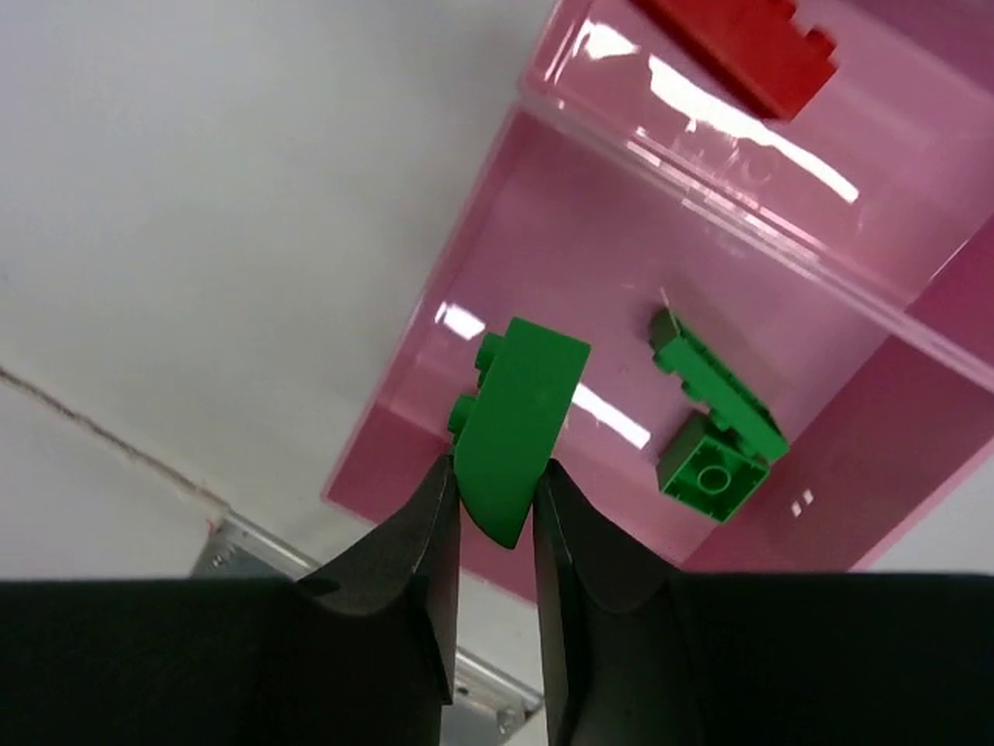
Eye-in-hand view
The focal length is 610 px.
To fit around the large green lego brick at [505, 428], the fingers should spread 23 millimeters.
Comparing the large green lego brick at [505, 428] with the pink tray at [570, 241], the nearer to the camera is the large green lego brick.
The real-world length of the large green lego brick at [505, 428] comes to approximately 42 millimeters.
